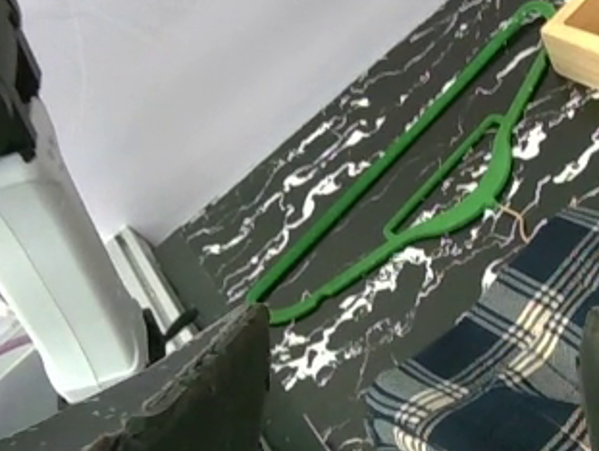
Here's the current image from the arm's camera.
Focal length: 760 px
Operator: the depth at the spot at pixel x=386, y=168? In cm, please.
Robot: It's roughly 70.7 centimeters from the lens.
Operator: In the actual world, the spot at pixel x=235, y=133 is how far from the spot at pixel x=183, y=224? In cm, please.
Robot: About 11.5 centimeters.
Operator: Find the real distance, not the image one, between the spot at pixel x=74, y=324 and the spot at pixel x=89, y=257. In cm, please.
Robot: 4.7 centimeters or so.
